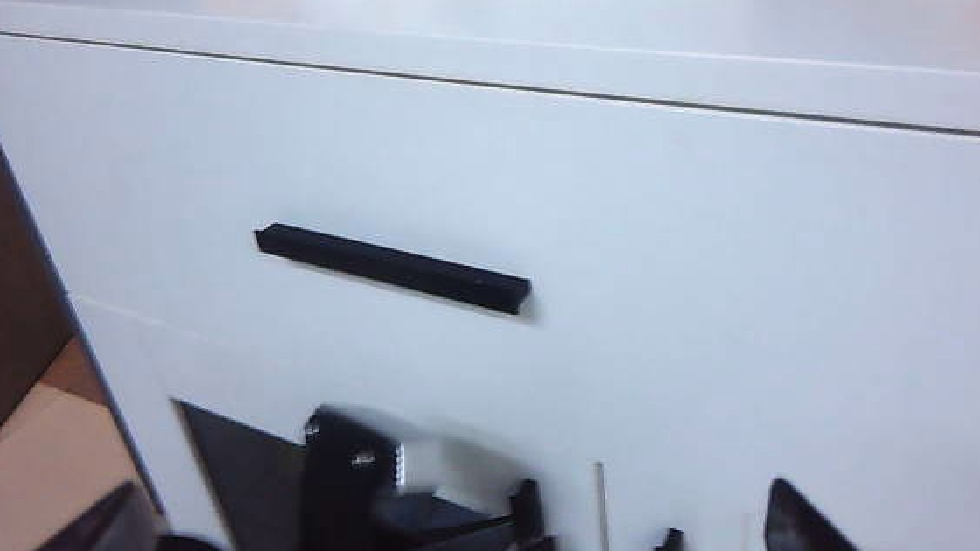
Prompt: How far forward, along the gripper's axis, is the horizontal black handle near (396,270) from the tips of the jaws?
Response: approx. 223 mm

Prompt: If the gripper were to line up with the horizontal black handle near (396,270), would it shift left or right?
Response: left

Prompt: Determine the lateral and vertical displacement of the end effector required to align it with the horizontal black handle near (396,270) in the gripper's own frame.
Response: left by 54 mm / down by 137 mm

